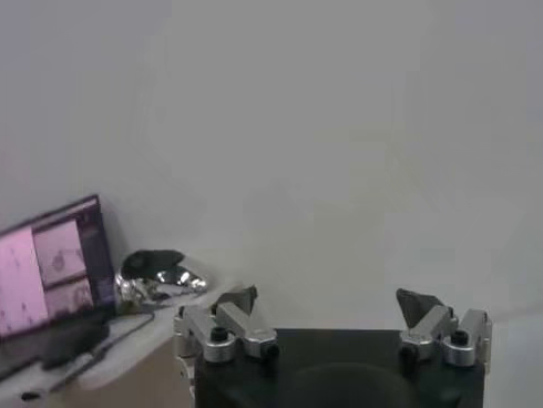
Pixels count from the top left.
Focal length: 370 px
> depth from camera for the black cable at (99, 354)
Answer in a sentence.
Relative to the camera, the black cable at (99, 354) sits at a depth of 47.4 centimeters.
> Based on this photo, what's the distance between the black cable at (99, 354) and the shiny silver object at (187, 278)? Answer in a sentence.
The shiny silver object at (187, 278) lies at a distance from the black cable at (99, 354) of about 27.0 centimeters.
